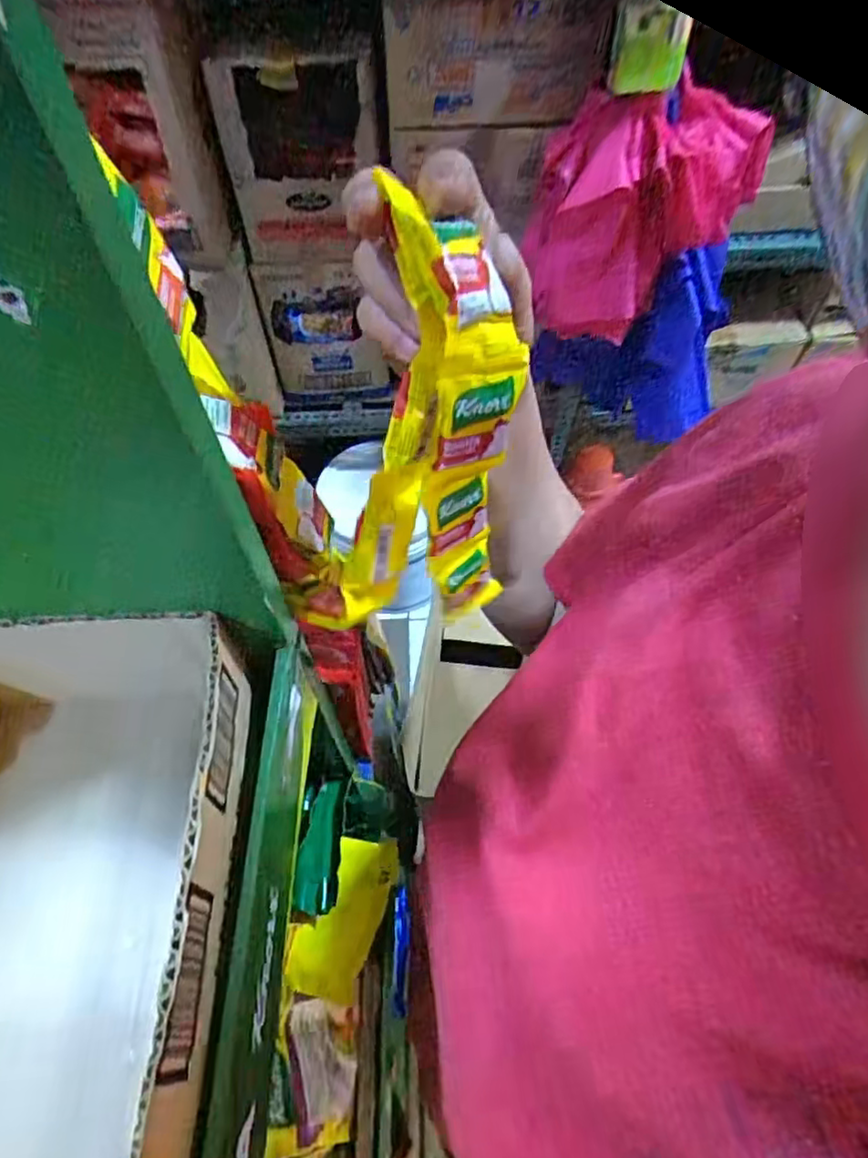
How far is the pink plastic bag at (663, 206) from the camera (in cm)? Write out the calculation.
Endpoints: (744, 107), (543, 330)
Physical size ~ 40.3 cm
Size in the image = sqrt((744 - 543)**2 + (330 - 107)**2) = 300 px
Focal length ~ 650 px
Depth = focal length * physical size / size in the image = 650 * 40.3 / 300 = 87.3 cm
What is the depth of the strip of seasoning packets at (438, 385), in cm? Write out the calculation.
Endpoints: (404, 185), (317, 627)
Physical size ~ 19.0 cm
Size in the image = sqrt((404 - 317)**2 + (627 - 185)**2) = 450 px
Depth = focal length * physical size / size in the image = 650 * 19.0 / 450 = 27.4 cm
